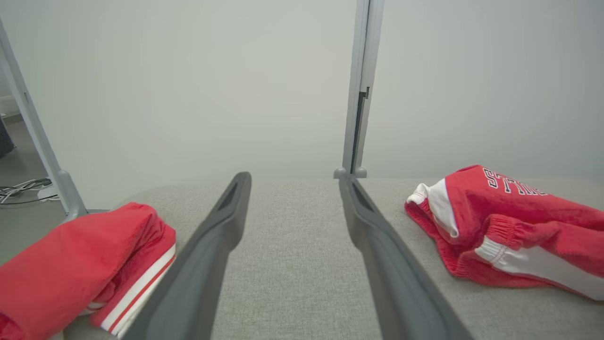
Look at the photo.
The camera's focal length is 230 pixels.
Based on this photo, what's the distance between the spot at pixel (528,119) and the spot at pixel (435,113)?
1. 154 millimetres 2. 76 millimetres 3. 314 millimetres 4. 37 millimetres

3.

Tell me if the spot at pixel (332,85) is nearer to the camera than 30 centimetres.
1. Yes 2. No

2.

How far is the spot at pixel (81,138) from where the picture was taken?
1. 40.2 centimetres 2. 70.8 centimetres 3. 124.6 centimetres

2.

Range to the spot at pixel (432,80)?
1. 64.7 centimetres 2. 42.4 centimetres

1.

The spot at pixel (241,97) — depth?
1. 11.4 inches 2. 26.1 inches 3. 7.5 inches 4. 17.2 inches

2.

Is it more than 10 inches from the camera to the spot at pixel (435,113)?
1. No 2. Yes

2.

